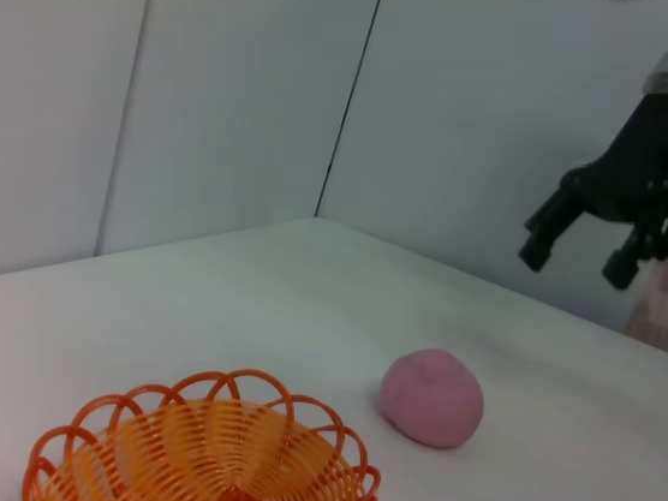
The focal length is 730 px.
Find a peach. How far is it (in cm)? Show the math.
Location: (433, 397)
Edges: (400, 432), (465, 366)
Apparent size = √((465 − 400)² + (432 − 366)²) = 93 px
True size ≈ 5.8 cm
Distance from the camera = focal length × true size / apparent size = 730 × 5.8 / 93 = 45.5 cm
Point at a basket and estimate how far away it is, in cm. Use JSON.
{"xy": [201, 461], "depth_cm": 35.6}
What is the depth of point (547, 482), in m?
0.452
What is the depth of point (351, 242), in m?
0.884
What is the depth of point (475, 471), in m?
0.442
